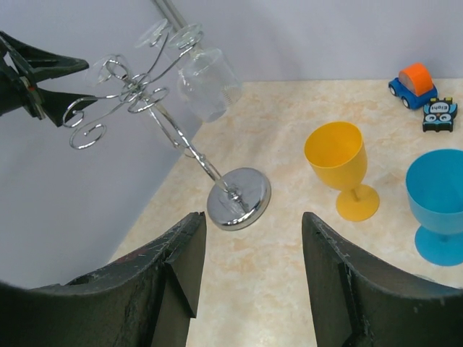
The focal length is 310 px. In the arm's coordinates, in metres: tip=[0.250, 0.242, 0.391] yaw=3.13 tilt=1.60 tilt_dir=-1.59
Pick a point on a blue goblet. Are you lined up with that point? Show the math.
Blue goblet: at (448, 191)
Where the gripper would land, going straight down: below the image
Offset right in the image ≈ 0.142 m
Offset up in the image ≈ 0.160 m
Image right, in the arm's axes = (cos(yaw), sin(yaw)) = (cos(3.13), sin(3.13)) = (-1.000, 0.012)
Image up, in the arm's axes = (-sin(yaw), cos(yaw)) = (-0.012, -1.000)
Move = offset right × image right + offset up × image up = 0.142 × (-1.000, 0.012) + 0.160 × (-0.012, -1.000) = (-0.144, -0.158) m
Goal = tip + move = (0.250, 0.242) + (-0.144, -0.158) = (0.106, 0.084) m
Length of the move = √((-0.144)² + (-0.158)²) = 0.214 m
Lined up (within 0.02 m)? 0.214 ≥ 0.02, so no
